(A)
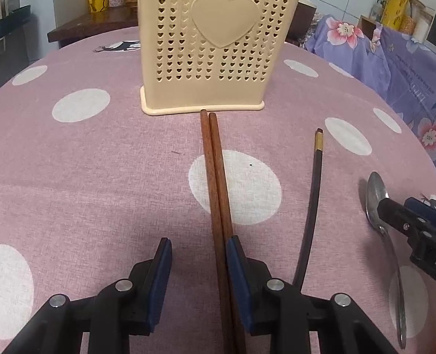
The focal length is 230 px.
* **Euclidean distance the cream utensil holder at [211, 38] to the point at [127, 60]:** 19.5 centimetres
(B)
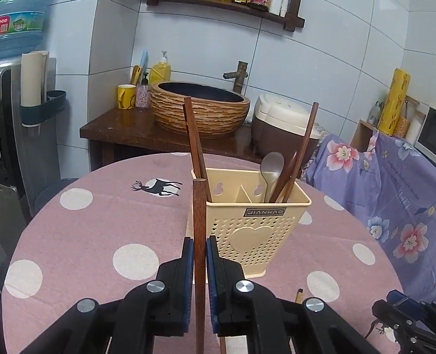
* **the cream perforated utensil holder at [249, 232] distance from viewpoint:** 26.1 centimetres
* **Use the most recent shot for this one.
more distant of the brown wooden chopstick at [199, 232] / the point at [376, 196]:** the point at [376, 196]
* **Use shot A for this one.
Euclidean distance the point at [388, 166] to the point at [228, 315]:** 26.2 centimetres
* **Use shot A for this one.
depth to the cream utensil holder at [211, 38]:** 16.2 centimetres
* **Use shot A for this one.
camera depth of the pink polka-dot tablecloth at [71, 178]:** 14.7 centimetres
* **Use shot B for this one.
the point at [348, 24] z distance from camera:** 83.5 centimetres
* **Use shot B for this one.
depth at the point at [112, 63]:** 78.7 centimetres
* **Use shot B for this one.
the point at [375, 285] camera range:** 34.8 centimetres
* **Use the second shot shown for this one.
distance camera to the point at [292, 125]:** 64.3 centimetres
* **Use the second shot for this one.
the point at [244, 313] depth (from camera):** 6.7 centimetres
